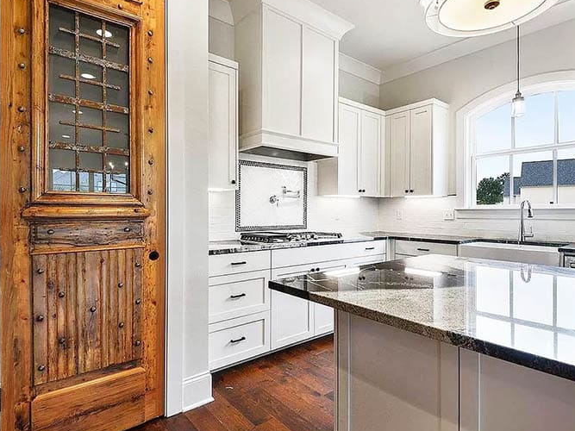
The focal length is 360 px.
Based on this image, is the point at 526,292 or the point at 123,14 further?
the point at 123,14

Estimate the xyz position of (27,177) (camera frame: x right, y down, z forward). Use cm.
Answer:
(-127, -19, 184)

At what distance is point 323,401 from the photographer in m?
2.32

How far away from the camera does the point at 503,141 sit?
3.85 metres

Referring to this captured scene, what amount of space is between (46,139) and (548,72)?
415 centimetres

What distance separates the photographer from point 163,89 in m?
2.22

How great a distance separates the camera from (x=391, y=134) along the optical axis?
14.6 ft

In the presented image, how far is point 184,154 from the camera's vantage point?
7.52 ft

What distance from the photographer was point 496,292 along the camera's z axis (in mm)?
1170

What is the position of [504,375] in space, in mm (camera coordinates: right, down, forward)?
(591, 434, 957)

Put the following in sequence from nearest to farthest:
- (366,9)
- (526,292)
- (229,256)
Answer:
1. (526,292)
2. (229,256)
3. (366,9)

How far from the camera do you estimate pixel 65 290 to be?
1.93 meters

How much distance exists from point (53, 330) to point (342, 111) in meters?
3.31

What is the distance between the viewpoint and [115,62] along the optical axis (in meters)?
2.11

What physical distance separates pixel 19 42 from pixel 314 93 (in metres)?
2.31

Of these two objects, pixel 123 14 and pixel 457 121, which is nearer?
pixel 123 14

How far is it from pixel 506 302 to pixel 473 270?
1.85 feet

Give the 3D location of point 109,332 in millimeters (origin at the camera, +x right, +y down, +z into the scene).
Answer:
(-973, 643, 2047)

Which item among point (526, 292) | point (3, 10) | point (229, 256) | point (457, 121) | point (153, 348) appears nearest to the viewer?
point (526, 292)

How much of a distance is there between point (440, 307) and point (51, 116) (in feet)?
6.63

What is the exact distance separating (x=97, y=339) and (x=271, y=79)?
237 centimetres

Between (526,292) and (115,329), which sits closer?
(526,292)

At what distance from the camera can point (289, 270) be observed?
10.2 ft
